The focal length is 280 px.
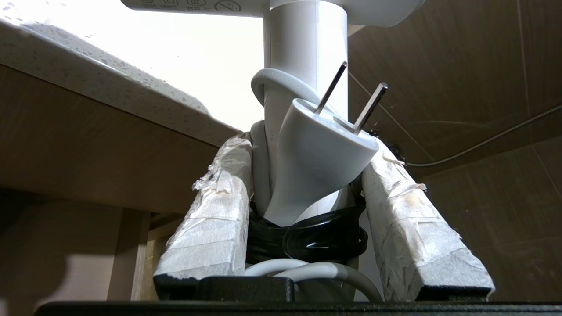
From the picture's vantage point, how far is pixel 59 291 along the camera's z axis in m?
0.580

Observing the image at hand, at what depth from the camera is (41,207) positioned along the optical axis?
1.966ft

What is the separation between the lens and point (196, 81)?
26.6cm

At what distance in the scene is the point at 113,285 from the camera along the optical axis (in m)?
0.637

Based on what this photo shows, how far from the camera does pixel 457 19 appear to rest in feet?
1.636

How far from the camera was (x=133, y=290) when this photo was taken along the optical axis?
0.592 m

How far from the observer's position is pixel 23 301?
21.22 inches

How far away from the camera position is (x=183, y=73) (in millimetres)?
258

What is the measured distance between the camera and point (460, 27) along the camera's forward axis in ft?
1.686
